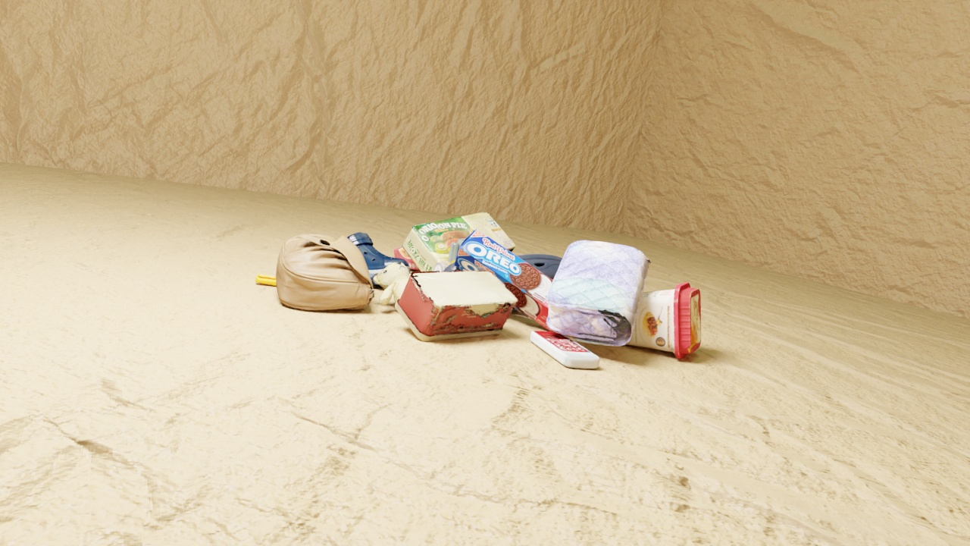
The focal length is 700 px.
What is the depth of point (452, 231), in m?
1.464
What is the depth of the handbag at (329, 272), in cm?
111.6
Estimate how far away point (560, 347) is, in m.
0.998
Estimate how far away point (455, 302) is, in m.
0.983
